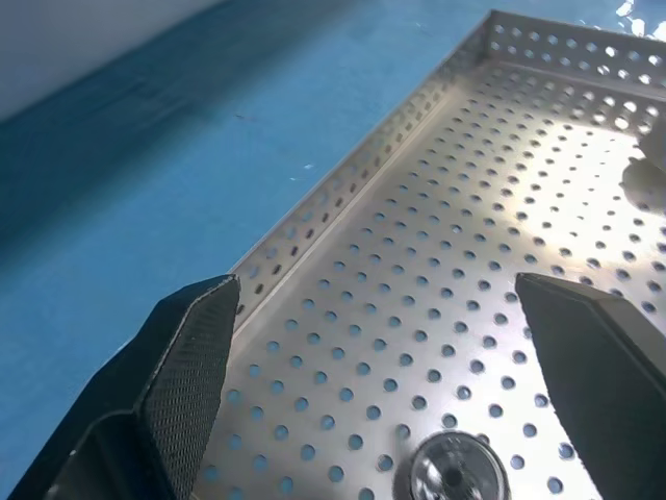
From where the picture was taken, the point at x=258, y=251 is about 20.1 centimeters away.
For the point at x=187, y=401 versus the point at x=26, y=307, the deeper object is the point at x=26, y=307.
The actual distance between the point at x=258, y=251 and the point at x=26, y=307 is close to 14.8 centimeters.
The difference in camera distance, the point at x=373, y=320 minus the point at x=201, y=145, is -9.8 centimeters.
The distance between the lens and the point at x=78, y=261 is 25.0 centimeters.
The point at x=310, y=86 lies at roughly 35.5 centimeters from the camera.
